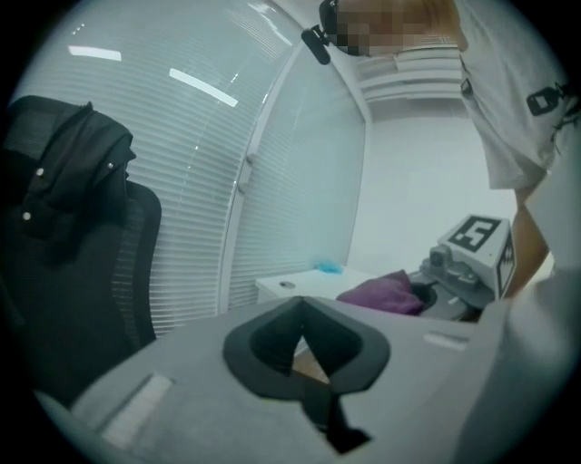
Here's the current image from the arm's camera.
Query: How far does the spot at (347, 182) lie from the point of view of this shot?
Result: Somewhere near 1048 mm.
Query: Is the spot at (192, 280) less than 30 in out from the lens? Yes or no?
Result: yes
